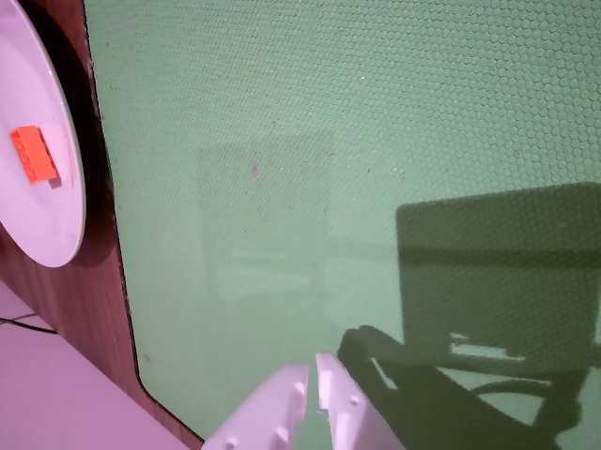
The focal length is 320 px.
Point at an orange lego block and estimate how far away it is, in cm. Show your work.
Position in the image: (28, 140)
Edges: (22, 126), (44, 179)
Apparent span = √((44 - 22)² + (179 - 126)²) = 57 px
True span ≈ 3.7 cm
Distance = focal length · true span / apparent span = 320 · 3.7 / 57 = 20.8 cm
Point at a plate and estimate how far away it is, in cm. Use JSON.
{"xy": [42, 213], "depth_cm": 26.4}
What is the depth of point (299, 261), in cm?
13.9
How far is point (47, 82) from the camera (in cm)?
18.4
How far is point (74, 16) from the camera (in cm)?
17.6
